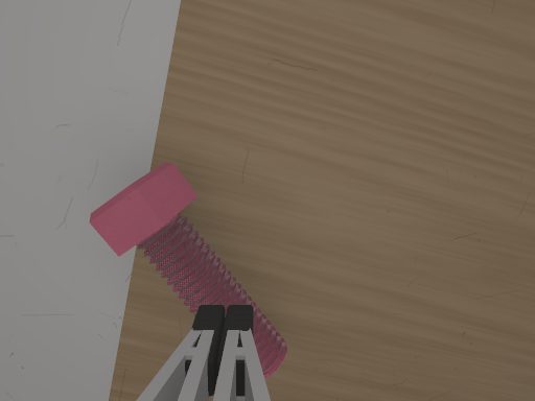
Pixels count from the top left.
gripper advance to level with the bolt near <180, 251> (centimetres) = 2
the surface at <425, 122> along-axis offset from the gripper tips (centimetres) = 4
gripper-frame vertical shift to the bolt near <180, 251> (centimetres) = 1 up
